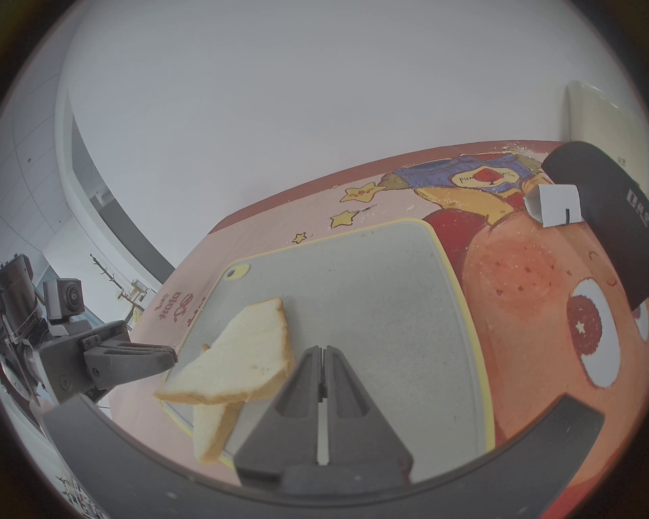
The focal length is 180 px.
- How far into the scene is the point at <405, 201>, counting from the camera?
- Maybe 18.6 cm.
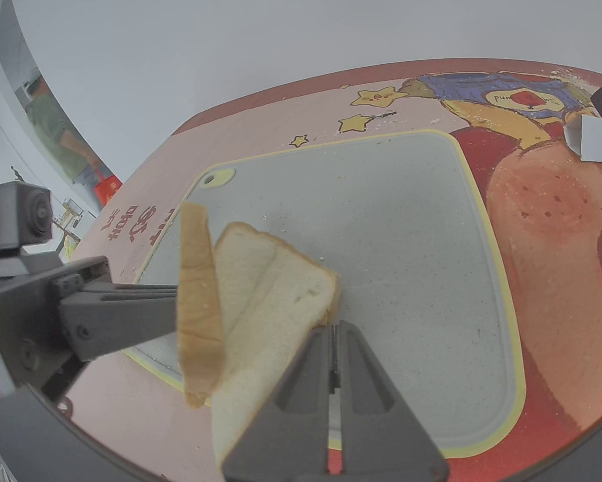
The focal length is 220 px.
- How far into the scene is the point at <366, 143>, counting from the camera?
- Maybe 16.8 cm.
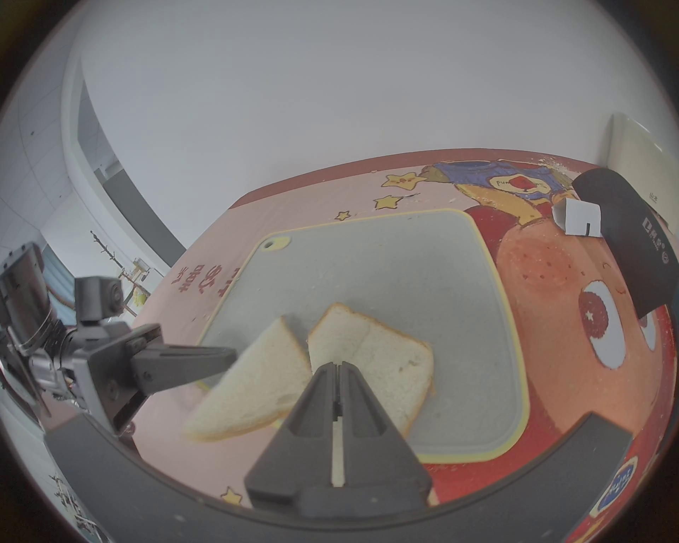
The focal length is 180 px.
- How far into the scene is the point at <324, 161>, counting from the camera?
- Maybe 41.1 cm.
